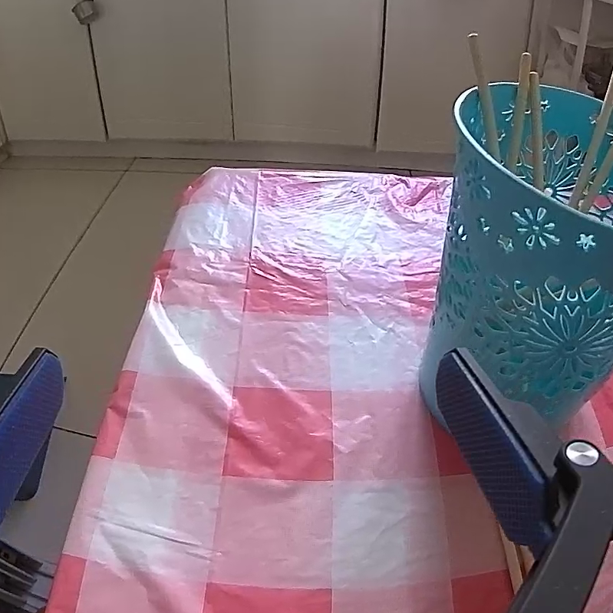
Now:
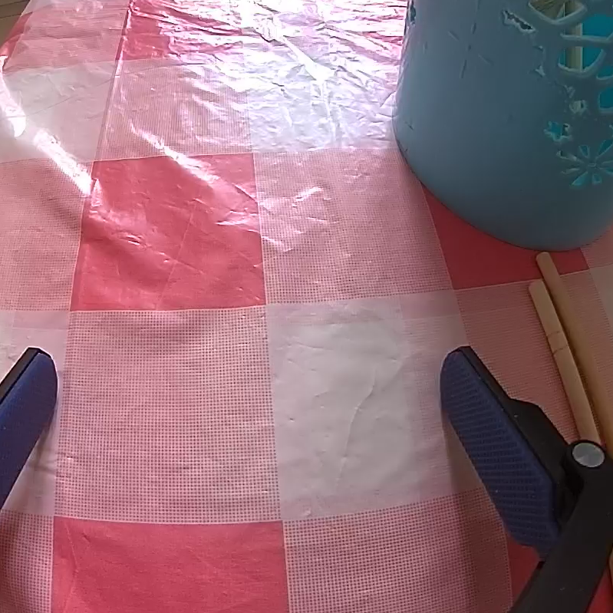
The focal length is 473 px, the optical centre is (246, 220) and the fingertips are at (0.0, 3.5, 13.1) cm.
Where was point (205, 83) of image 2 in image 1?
[302, 337]
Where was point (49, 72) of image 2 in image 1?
[196, 311]
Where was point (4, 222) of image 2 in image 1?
[175, 417]
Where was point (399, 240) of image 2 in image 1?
[411, 448]
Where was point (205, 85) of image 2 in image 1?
[302, 339]
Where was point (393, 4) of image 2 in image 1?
[430, 271]
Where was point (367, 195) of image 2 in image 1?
[396, 420]
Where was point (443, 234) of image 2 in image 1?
[438, 444]
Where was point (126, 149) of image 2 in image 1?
[253, 380]
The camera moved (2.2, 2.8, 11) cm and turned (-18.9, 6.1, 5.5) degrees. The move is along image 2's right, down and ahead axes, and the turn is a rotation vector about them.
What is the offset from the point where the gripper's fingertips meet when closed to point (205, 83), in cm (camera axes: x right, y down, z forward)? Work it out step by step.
Match in image 1: (302, 337)
Lens distortion: too large to triangulate
Depth ≈ 17.7 cm
Right of the camera ≈ -1.6 cm
Down from the camera ≈ -5.3 cm
Offset = (right, down, depth) - fingertips = (-1.6, -5.3, 17.7) - (0.0, 3.5, 13.1) = (-1.6, -8.8, 4.6) cm
Is that point where the fingertips would close? no
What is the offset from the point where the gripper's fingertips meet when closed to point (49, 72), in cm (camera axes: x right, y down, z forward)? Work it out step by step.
Match in image 1: (196, 311)
Lens distortion: too large to triangulate
Depth ≈ 18.2 cm
Right of the camera ≈ -8.4 cm
Down from the camera ≈ -6.3 cm
Offset = (right, down, depth) - fingertips = (-8.4, -6.3, 18.2) - (0.0, 3.5, 13.1) = (-8.4, -9.8, 5.1) cm
Is that point where the fingertips would close? no
